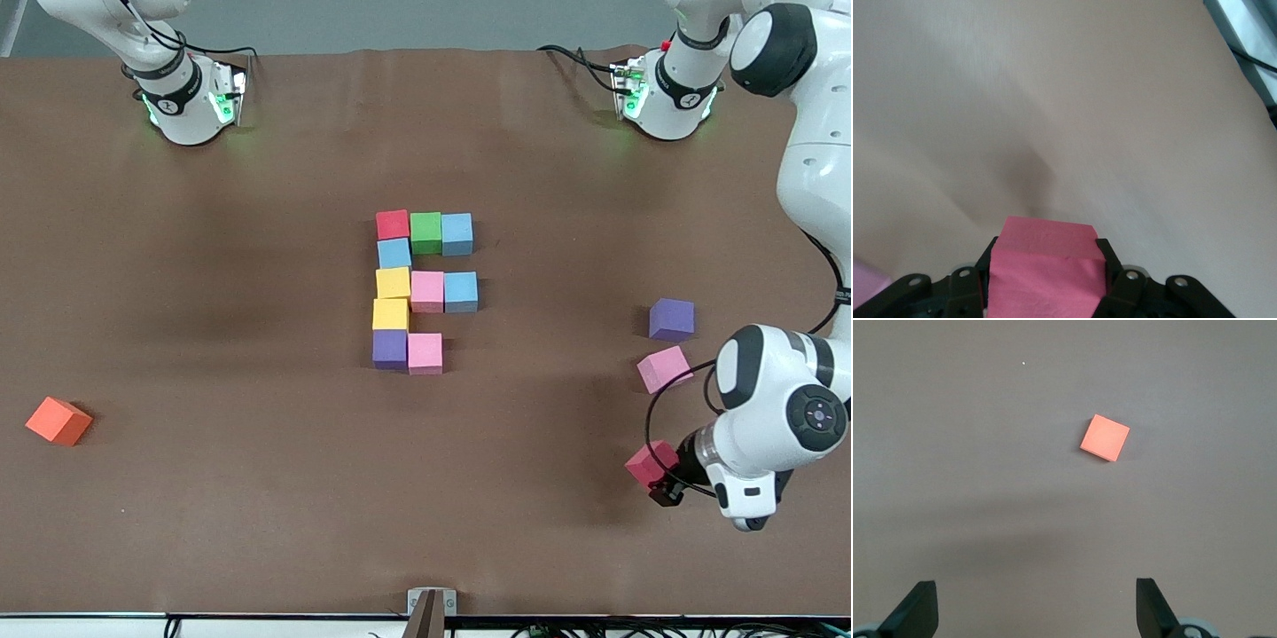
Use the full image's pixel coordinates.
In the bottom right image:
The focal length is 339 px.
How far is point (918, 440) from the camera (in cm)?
62.2
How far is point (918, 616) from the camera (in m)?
0.128
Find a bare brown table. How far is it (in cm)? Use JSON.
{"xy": [953, 426], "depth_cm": 61.9}
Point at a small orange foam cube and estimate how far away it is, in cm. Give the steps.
Pixel: (1105, 438)
Opposite edges: (1086, 430), (1123, 445)
Apparent size = √((1123 − 1086)² + (445 − 430)²) = 40 px
Actual size ≈ 6.6 cm
Distance from the camera = focal length × actual size / apparent size = 339 × 6.6 / 40 = 55.9 cm
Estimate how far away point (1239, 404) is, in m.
0.602
